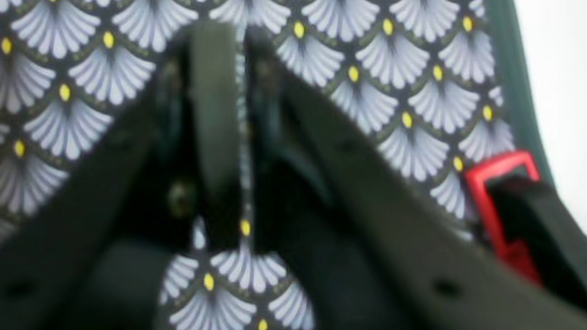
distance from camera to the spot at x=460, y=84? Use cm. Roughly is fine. 24 centimeters
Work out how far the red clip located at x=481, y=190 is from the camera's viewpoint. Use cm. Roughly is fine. 24 centimeters
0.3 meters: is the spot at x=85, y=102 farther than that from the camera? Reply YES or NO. NO
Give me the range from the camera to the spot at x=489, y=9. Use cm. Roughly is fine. 25 centimeters
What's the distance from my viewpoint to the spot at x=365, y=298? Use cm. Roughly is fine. 7 centimeters
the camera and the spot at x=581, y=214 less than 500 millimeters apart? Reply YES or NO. YES
